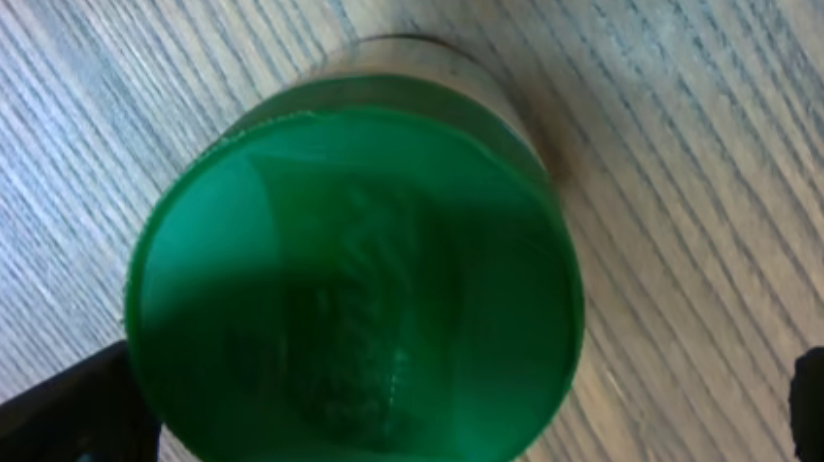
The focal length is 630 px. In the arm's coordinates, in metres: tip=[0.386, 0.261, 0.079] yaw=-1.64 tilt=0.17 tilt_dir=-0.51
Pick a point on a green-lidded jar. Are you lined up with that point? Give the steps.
Green-lidded jar: at (356, 301)
Where the gripper would land: (490, 377)
Error right in the picture ≈ -0.019 m
Error up in the picture ≈ 0.016 m
Picture right, in the arm's axes = (cos(yaw), sin(yaw)) = (cos(-1.64), sin(-1.64)) = (-0.069, -0.998)
Picture up, in the arm's axes = (-sin(yaw), cos(yaw)) = (0.998, -0.069)
Move = error right × picture right + error up × picture up = -0.019 × (-0.069, -0.998) + 0.016 × (0.998, -0.069) = (0.017, 0.018) m
New position = tip + move = (0.386, 0.261) + (0.017, 0.018) = (0.403, 0.279) m
Length of the move = √(0.017² + 0.018²) = 0.025 m
Lined up (within 0.02 m)? 0.025 ≥ 0.02, so no
